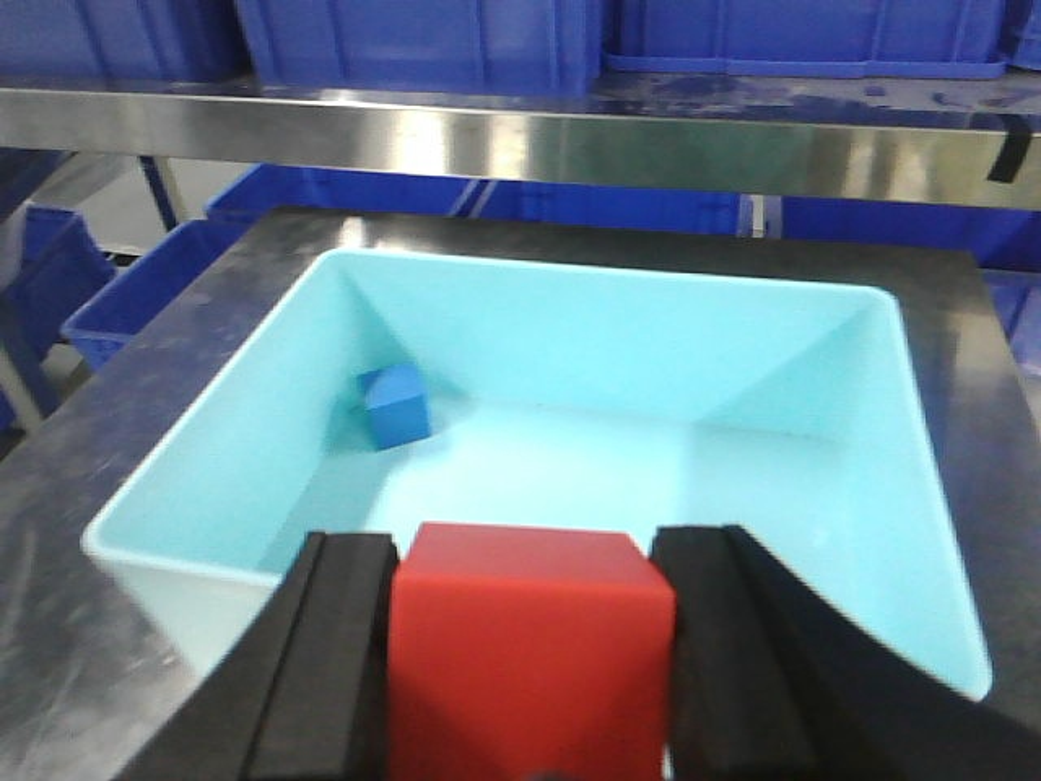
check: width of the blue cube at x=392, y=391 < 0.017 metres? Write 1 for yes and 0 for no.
0
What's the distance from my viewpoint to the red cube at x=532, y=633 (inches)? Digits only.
3.7
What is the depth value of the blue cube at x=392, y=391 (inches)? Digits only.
18.4
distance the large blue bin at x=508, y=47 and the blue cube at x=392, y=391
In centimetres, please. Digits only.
36.4
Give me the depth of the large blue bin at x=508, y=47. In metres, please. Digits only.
0.685
